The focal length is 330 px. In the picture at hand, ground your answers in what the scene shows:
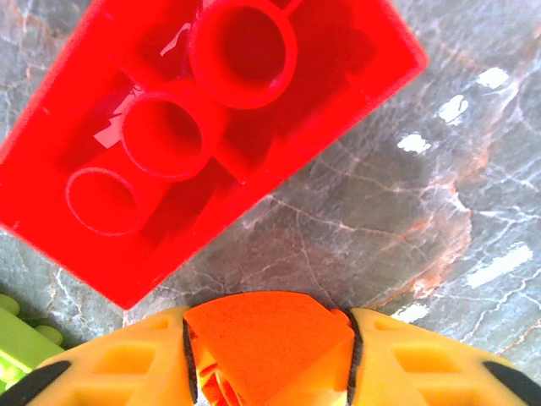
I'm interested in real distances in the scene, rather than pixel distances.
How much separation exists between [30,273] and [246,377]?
0.231 feet

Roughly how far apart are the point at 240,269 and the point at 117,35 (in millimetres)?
59

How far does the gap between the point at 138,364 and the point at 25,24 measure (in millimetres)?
71

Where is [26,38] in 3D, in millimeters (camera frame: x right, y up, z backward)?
(-47, 31, -62)

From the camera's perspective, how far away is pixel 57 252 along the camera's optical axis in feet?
0.19

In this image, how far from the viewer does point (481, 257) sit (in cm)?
7.8

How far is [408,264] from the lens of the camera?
0.264 feet

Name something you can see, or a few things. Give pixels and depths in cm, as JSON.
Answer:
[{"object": "small orange lego", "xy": [266, 329], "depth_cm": 7.5}, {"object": "red lego", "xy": [203, 127], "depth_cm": 4.5}]

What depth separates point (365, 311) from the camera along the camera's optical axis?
86 mm

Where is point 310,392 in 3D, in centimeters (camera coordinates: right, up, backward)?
(0.8, -4.1, -6.9)

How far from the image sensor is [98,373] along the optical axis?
60 millimetres

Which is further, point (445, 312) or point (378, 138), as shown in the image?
point (445, 312)

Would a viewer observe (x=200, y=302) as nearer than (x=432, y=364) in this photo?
No

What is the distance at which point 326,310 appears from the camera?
8.1 centimetres

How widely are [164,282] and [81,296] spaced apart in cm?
2.7

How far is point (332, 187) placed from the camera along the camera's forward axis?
0.07m

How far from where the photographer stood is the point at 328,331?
7.4 cm

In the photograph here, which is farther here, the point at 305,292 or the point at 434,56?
the point at 305,292
